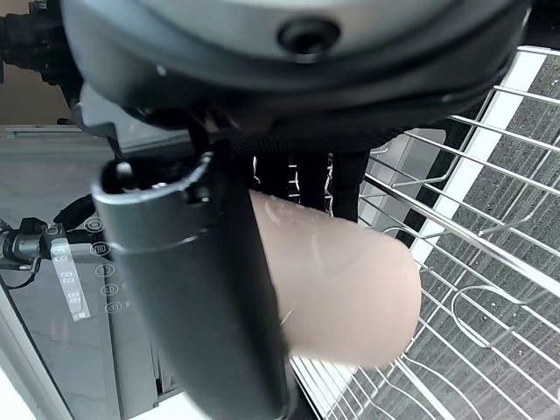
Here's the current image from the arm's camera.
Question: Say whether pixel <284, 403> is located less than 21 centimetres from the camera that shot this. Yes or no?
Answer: Yes.

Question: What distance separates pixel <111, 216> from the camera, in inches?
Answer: Roughly 2.1 inches.

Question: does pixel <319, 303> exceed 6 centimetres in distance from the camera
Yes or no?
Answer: Yes.

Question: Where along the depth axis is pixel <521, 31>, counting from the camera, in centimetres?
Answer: Somewhere near 4.8 centimetres.

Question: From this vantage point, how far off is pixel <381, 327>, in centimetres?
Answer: Roughly 10.8 centimetres.

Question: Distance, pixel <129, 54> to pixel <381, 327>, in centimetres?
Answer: Roughly 11.7 centimetres in a straight line.

